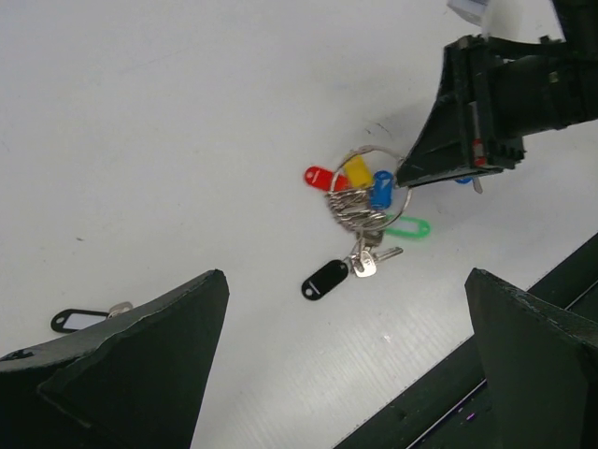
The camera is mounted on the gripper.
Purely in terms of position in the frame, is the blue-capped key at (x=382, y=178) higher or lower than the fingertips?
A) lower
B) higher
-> B
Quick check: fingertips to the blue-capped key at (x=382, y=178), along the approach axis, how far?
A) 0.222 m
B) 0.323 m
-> A
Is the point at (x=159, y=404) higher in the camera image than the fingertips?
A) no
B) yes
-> A
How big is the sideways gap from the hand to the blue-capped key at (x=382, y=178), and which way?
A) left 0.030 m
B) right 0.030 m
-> B
